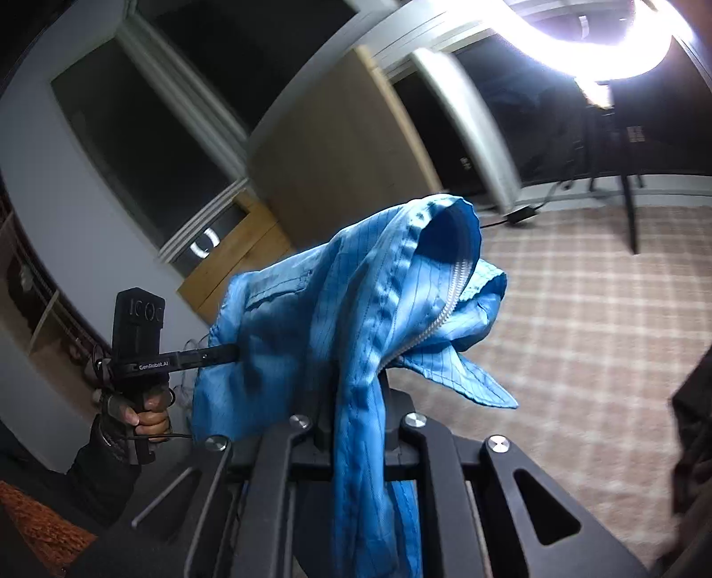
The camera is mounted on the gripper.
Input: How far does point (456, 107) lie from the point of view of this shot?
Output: 0.360 metres.
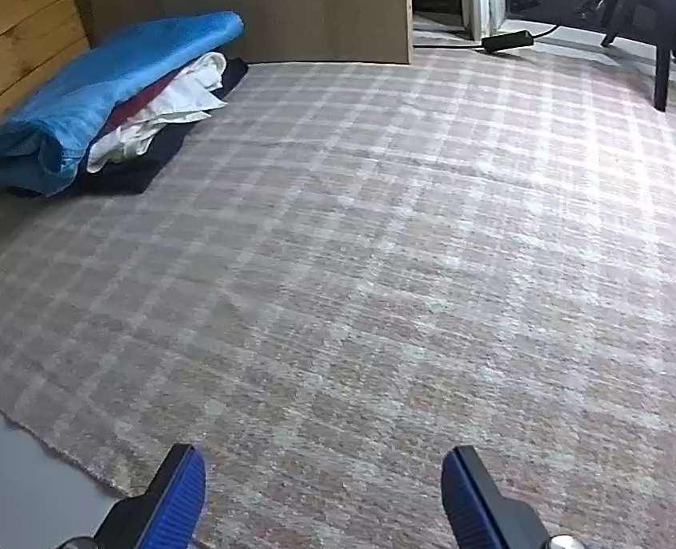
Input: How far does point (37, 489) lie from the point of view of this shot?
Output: 0.252 metres.
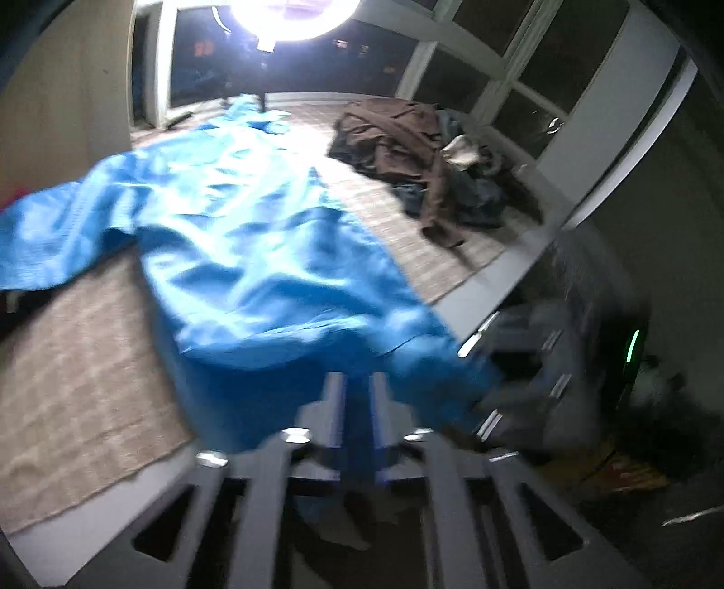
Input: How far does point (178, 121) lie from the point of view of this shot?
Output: 0.440 metres.
